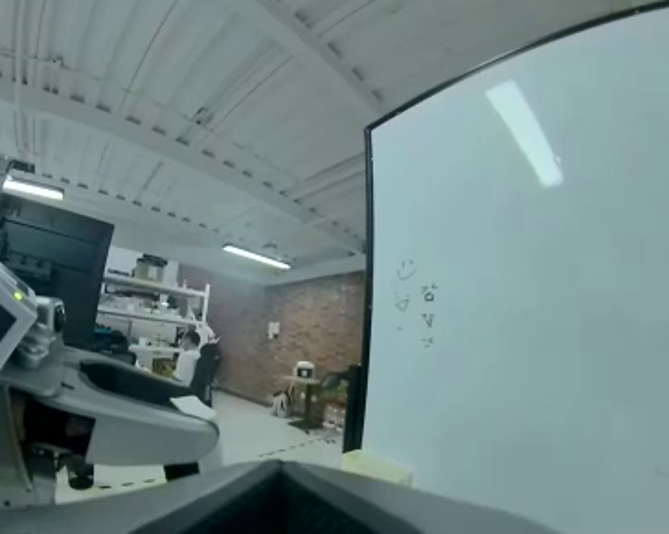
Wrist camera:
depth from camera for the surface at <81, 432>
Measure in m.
Looks like 0.083 metres.
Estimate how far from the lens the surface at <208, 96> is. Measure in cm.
I'd say 185.3 centimetres.
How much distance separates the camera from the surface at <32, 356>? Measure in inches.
3.1 inches.
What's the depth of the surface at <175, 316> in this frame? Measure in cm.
Around 322.5 centimetres.
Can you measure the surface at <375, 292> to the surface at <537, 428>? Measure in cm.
~35.2 centimetres
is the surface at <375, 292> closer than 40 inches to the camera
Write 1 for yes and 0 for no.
1
